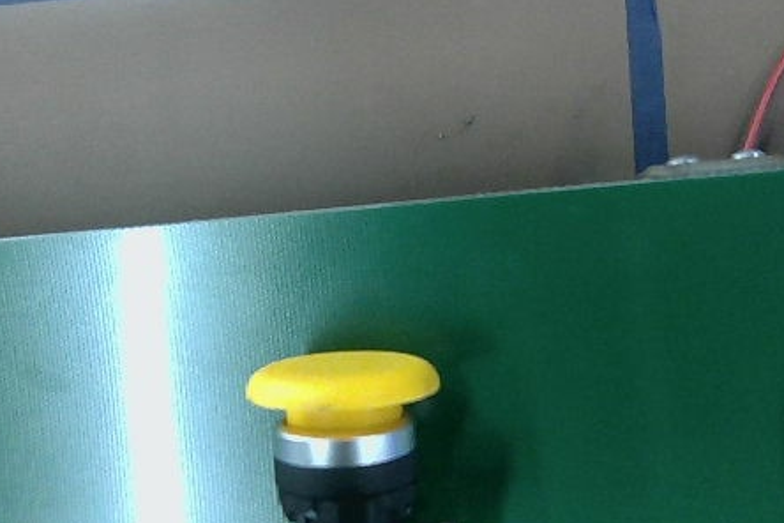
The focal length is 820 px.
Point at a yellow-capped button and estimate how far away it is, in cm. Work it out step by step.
Pixel: (346, 393)
Opposite edges: (246, 394), (433, 394)
Span in the image = 433 − 246 = 187 px
Real span ≈ 4.2 cm
Distance = focal length × real span ÷ span in the image = 820 × 4.2 ÷ 187 = 18.4 cm
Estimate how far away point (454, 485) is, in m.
0.188
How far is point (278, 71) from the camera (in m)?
0.266
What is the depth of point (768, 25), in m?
0.250
